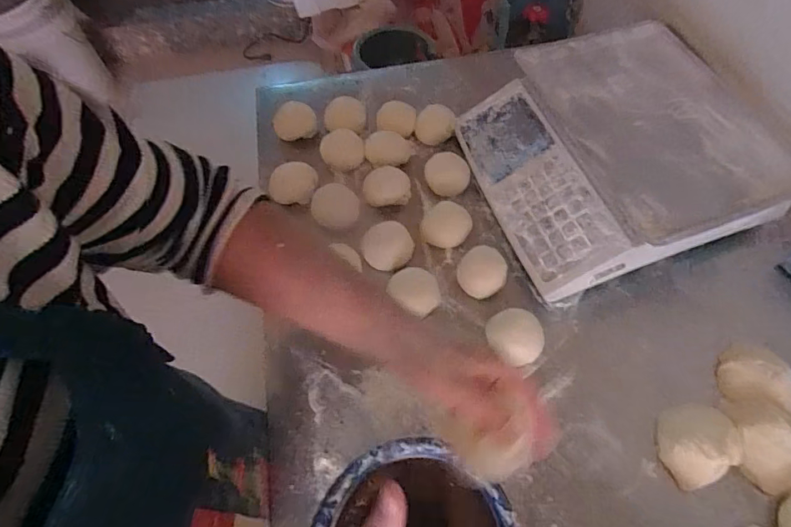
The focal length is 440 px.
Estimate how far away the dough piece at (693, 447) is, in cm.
44.9
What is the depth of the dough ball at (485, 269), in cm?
55.4
